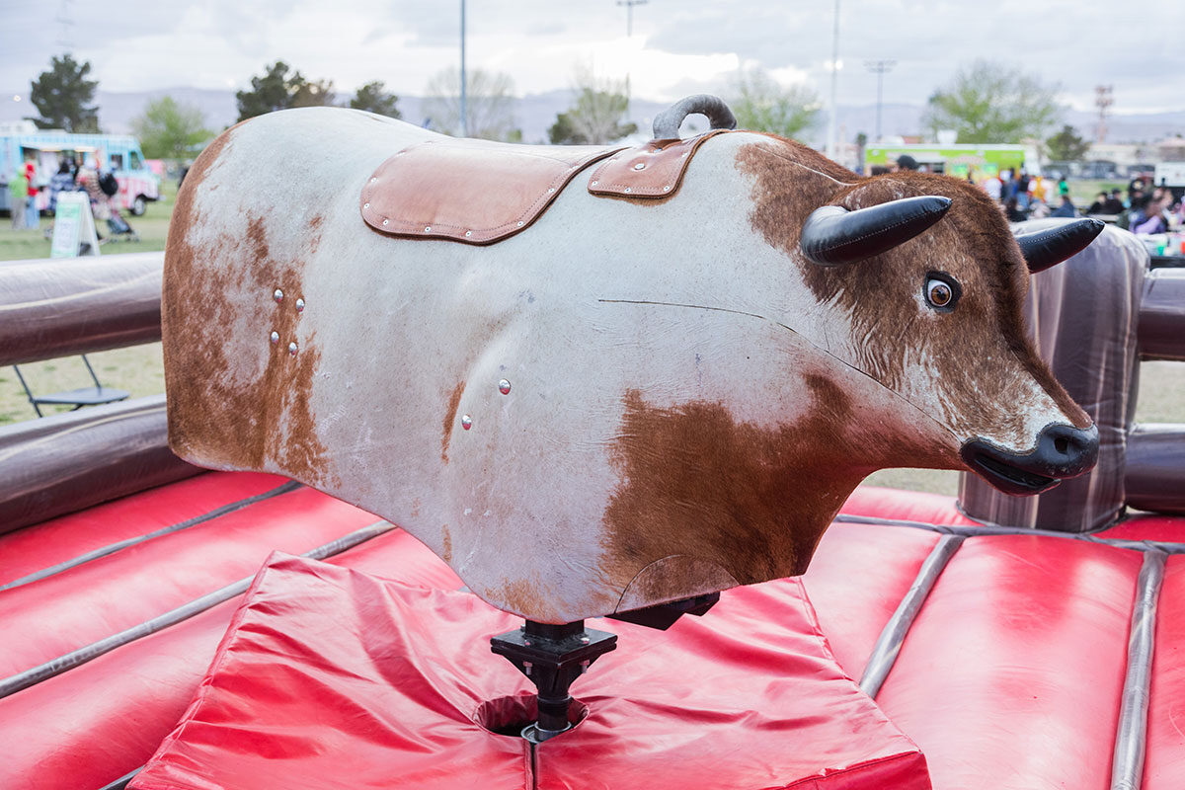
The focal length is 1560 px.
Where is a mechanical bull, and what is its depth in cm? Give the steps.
Position in the image: (597, 346)
Edges: (164, 318), (1080, 410)
Size in pixels = √((1080 − 164)² + (410 − 318)²) = 921 px
Real size ≈ 150.3 cm
Distance = focal length × real size ÷ size in pixels = 1560 × 150.3 ÷ 921 = 254.6 cm
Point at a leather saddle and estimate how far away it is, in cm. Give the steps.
Position in the image: (523, 178)
Edges: (363, 209), (734, 124)
Size in pixels = √((734 − 363)² + (209 − 124)²) = 381 px
Real size ≈ 65.9 cm
Distance = focal length × real size ÷ size in pixels = 1560 × 65.9 ÷ 381 = 269.8 cm
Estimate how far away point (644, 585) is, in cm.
254.9
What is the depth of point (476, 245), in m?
2.650
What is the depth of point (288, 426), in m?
2.843
